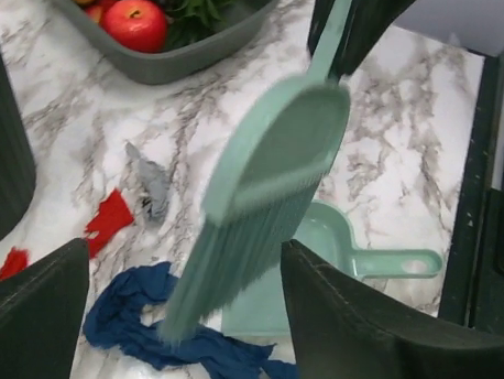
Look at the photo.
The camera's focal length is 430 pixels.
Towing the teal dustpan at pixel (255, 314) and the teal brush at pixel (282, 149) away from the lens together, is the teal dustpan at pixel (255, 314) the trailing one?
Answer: no
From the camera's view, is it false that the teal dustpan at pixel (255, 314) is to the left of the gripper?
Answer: yes
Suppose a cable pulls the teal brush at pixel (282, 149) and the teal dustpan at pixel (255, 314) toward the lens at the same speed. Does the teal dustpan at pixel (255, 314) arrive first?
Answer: no
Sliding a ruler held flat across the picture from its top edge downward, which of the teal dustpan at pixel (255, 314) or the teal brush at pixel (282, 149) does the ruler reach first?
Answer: the teal brush
